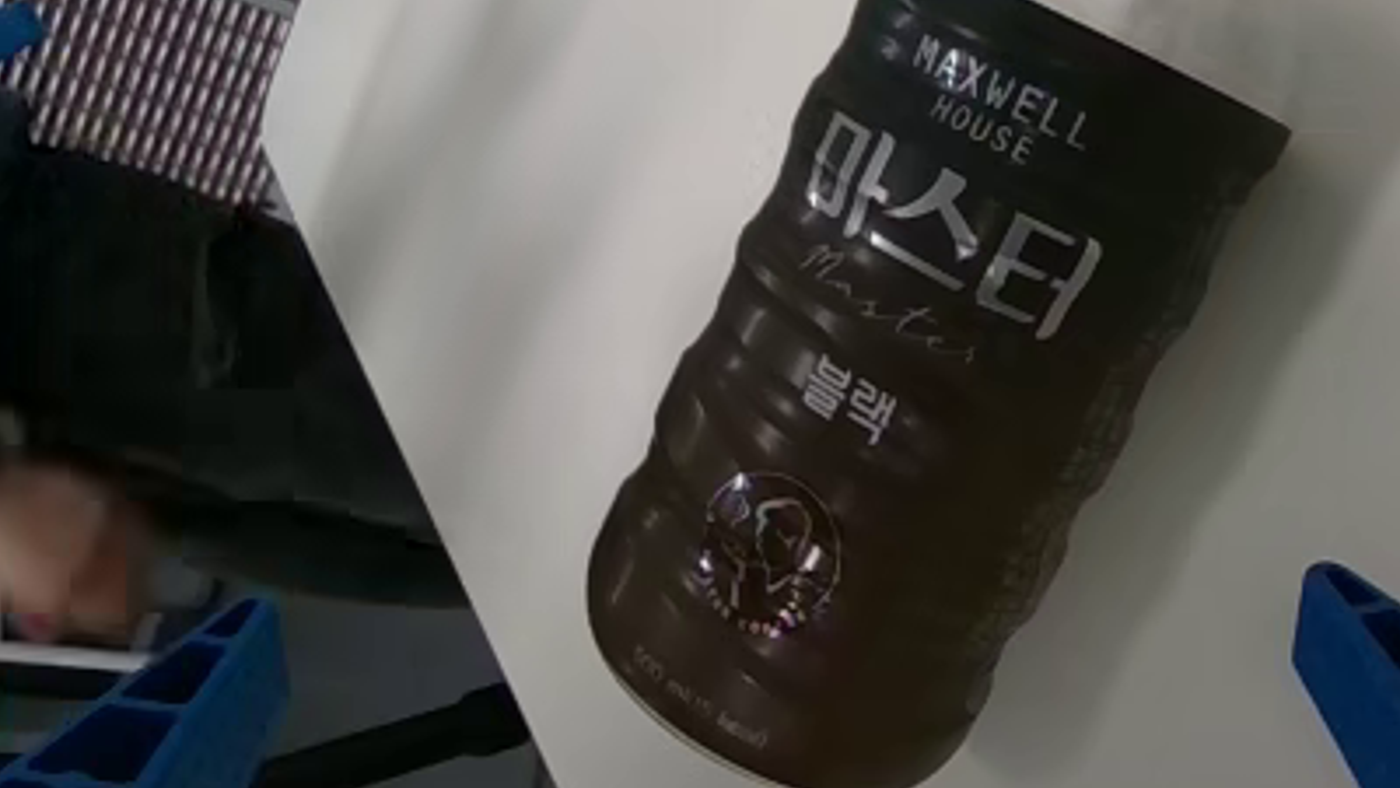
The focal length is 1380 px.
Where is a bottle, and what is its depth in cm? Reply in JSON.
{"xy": [1044, 106], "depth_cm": 18.4}
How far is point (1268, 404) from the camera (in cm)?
21.0
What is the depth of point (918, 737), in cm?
20.9
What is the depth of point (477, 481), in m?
0.442
